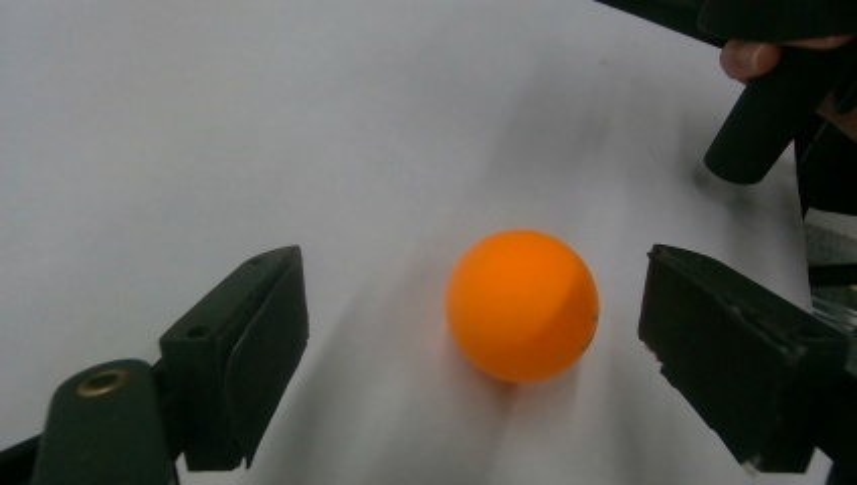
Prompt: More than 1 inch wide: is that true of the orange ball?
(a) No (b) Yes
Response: b

